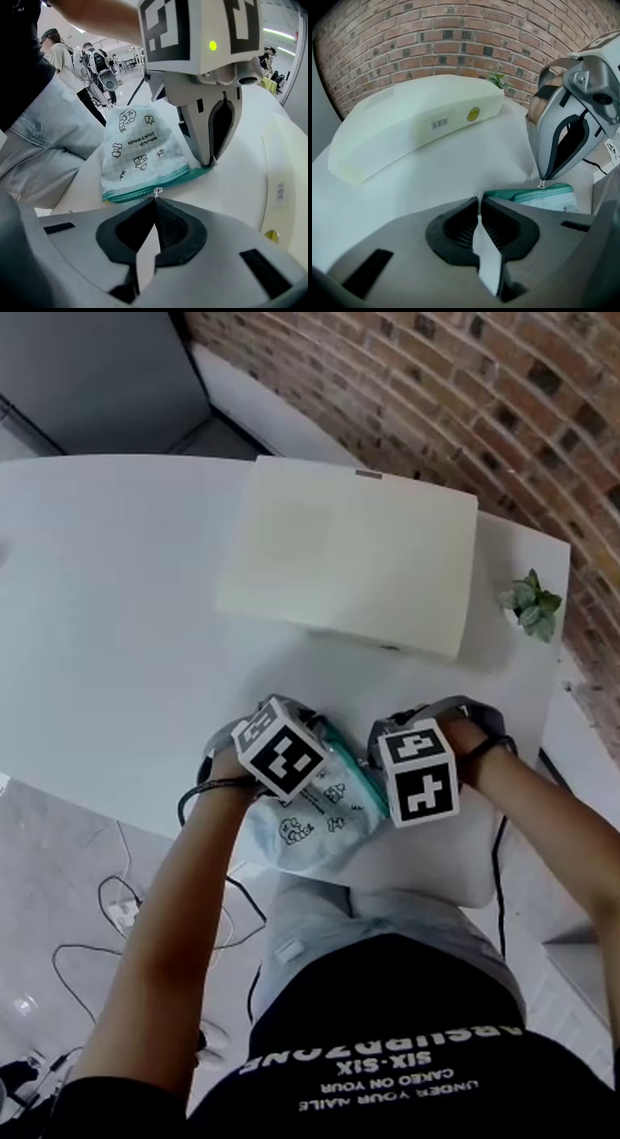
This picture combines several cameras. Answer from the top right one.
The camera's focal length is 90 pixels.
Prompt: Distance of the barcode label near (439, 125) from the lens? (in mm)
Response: 130 mm or so.

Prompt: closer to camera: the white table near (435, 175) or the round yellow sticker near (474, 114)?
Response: That's the white table.

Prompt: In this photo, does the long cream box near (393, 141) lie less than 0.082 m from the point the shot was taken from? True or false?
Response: false

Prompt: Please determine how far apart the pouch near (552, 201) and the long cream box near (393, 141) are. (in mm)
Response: About 234 mm.

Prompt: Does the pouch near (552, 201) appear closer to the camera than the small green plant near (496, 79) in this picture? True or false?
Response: true

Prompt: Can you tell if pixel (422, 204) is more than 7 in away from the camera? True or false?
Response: false

